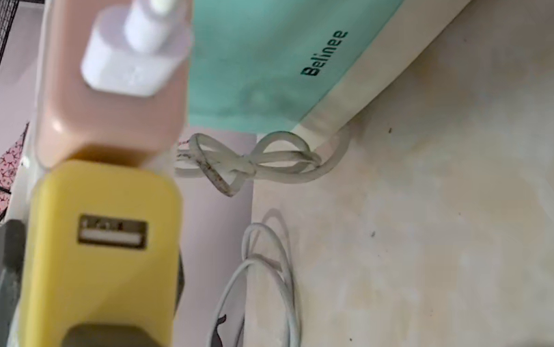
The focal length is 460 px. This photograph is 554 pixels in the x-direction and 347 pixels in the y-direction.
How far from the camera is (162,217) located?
81 mm

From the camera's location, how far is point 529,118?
0.857 ft

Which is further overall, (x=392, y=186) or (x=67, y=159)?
(x=392, y=186)

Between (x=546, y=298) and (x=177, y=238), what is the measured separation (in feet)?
0.667

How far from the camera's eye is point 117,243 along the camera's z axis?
3.02 inches

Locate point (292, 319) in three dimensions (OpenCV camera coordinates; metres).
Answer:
(0.010, 0.125, 0.446)

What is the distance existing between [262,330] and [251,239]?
0.378ft

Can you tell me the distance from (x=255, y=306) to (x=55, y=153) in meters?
0.499

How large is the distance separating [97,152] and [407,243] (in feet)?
0.890

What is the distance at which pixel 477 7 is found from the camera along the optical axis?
0.301 meters

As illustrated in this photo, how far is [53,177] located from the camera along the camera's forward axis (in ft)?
0.241

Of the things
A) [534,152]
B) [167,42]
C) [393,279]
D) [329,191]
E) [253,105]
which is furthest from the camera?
[329,191]

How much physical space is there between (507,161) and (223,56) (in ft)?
0.529

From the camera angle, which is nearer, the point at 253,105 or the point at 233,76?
the point at 233,76

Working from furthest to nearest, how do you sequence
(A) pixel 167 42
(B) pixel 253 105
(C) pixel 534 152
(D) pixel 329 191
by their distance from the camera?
(D) pixel 329 191, (B) pixel 253 105, (C) pixel 534 152, (A) pixel 167 42

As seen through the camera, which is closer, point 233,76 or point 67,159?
point 67,159

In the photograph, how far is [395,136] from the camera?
35.3 cm

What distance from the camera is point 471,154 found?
0.290 metres

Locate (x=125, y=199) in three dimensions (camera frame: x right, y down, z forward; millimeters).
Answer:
(-26, 4, 78)

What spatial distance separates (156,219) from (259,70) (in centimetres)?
26.2

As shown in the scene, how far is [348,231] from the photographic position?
390 millimetres

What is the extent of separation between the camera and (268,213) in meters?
0.554

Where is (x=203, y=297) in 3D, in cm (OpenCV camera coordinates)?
(-10.2, 15.9, 63.5)
